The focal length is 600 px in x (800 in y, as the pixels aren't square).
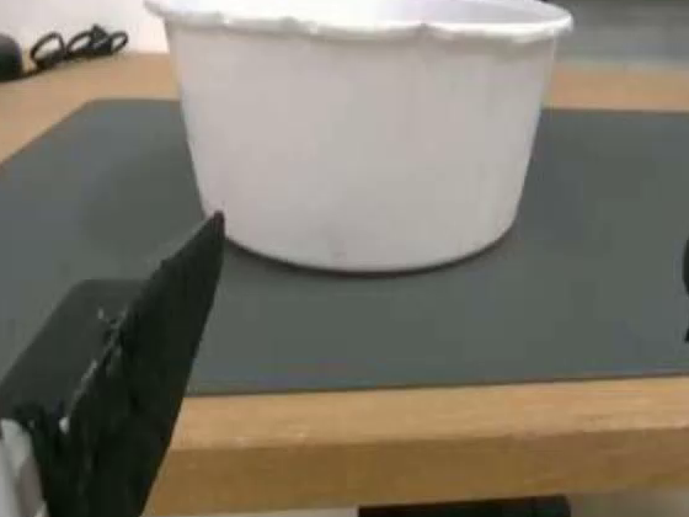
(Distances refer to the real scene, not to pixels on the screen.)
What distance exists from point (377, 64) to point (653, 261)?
0.611ft

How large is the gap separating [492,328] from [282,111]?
121mm

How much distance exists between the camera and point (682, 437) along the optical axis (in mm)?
228

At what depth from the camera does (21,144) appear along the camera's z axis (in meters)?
0.48

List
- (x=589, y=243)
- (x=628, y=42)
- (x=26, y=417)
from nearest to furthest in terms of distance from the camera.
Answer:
(x=26, y=417), (x=589, y=243), (x=628, y=42)

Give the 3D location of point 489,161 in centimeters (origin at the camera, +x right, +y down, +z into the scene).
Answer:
(7.5, -3.7, 30.0)

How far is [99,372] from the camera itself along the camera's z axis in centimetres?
9.0

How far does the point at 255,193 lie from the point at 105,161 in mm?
192

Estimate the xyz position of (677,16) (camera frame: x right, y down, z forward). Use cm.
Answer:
(171.7, -93.7, 289.4)

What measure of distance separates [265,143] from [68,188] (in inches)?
7.24

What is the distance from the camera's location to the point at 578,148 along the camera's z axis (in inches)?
19.34

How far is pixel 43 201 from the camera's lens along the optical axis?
382mm

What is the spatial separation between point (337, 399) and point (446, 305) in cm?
7.6

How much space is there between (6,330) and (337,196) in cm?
14.9

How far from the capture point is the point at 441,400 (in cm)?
23.5

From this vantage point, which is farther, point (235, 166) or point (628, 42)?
point (628, 42)

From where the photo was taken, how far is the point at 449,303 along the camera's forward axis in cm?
28.8

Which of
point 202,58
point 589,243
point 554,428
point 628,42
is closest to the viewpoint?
point 554,428

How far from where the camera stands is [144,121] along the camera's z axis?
531 mm

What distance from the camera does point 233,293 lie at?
0.969ft

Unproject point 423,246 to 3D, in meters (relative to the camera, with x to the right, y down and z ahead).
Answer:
(0.042, -0.005, 0.305)
